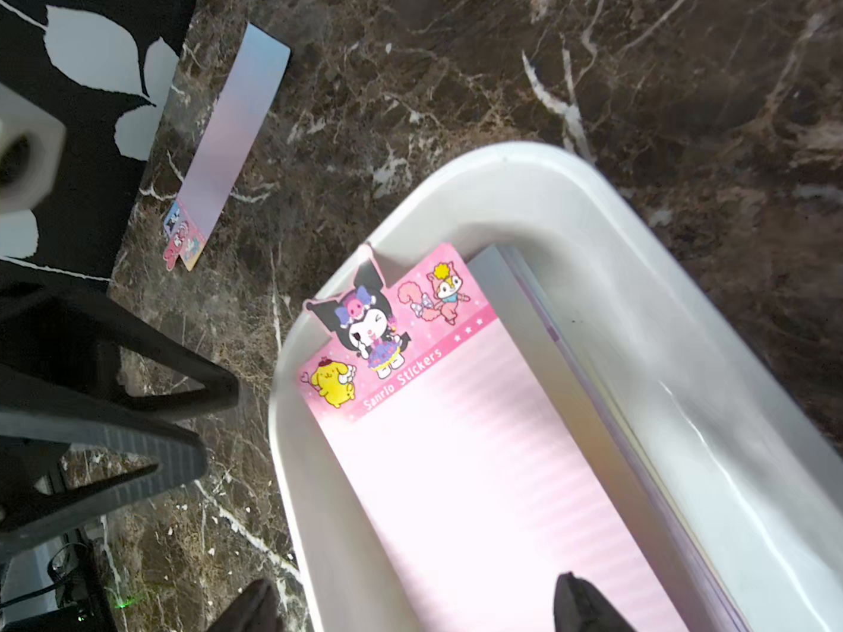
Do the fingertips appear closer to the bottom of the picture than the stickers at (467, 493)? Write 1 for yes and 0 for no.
1.
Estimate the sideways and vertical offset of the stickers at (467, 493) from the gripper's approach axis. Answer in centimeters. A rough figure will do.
Move the gripper 2 cm right and 3 cm down.
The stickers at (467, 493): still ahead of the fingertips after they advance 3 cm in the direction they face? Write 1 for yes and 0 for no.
1
